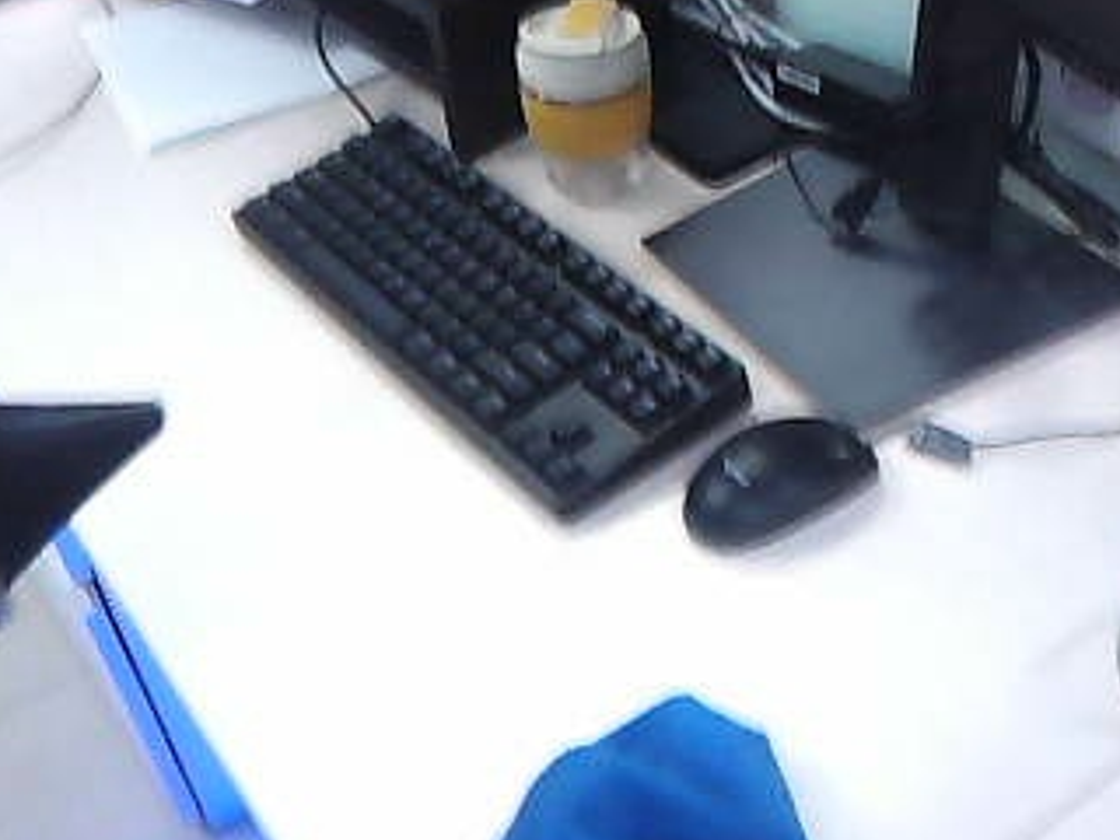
### Drag the black mouse seen at column 775, row 477 horizontally toward the nearest side edge of the frame. Which of its sides is at the front, left or right?
(a) left
(b) right
b

### If the black mouse seen at column 775, row 477 were set centered on the keyboard seen at column 540, row 348, would some of the keyboard seen at column 540, row 348 still show around it when seen from above?
(a) yes
(b) no
a

### A vertical line starts at the photo's centre and slides sideways. To cross the black mouse seen at column 775, row 477 before reaching a side edge, which way should it slide, right or left?
(a) right
(b) left
a

